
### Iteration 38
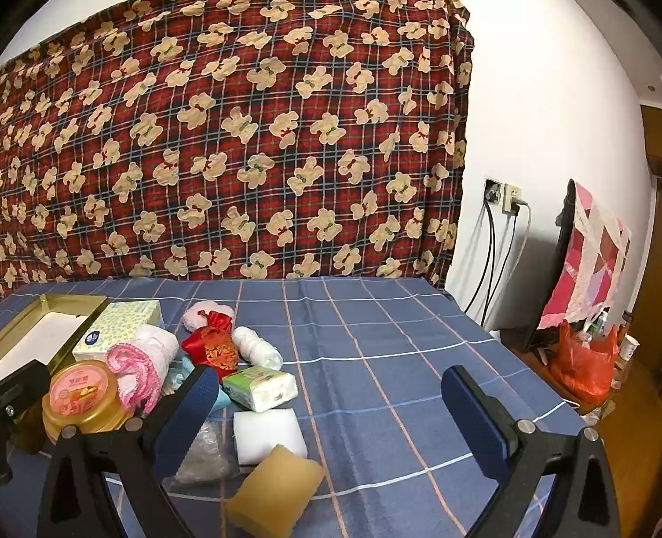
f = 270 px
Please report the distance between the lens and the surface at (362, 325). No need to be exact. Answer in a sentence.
Along the camera's viewing axis, the surface at (362, 325) is 436 millimetres out.
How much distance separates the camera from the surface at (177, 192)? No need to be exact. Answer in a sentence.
The surface at (177, 192) is at a depth of 469 millimetres.
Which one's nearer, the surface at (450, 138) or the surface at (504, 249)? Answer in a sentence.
In this photo, of the surface at (450, 138) and the surface at (504, 249), the one closer to the camera is the surface at (450, 138).

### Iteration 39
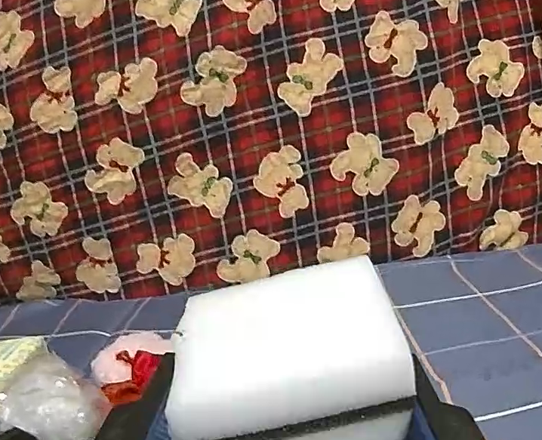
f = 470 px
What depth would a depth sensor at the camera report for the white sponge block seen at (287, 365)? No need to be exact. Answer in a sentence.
In this image, the depth of the white sponge block seen at (287, 365) is roughly 96 millimetres.
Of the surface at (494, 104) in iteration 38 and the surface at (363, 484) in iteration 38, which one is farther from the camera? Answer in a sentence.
Between the surface at (363, 484) in iteration 38 and the surface at (494, 104) in iteration 38, the more distant from the lens is the surface at (494, 104) in iteration 38.
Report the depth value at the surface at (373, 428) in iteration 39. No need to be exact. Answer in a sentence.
The surface at (373, 428) in iteration 39 appears at a camera distance of 93 millimetres.
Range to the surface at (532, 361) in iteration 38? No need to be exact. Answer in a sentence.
The surface at (532, 361) in iteration 38 sits 672 millimetres from the camera.
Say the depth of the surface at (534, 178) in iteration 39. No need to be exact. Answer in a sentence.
The depth of the surface at (534, 178) in iteration 39 is 513 millimetres.
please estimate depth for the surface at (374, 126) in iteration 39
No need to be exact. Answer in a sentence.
The surface at (374, 126) in iteration 39 lies at roughly 503 millimetres from the camera.
